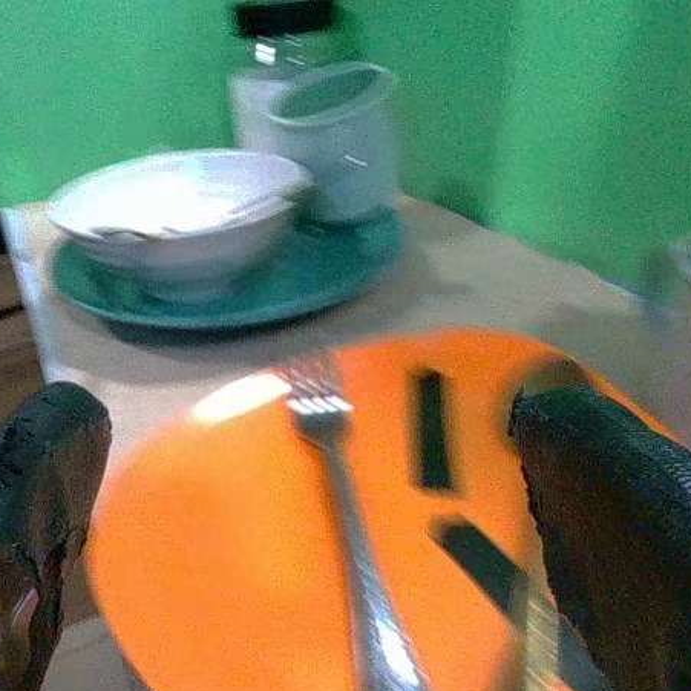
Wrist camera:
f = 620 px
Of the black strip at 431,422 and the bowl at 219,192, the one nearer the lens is the black strip.
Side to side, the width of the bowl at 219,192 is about 14 cm.
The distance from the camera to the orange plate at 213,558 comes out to 22 cm.
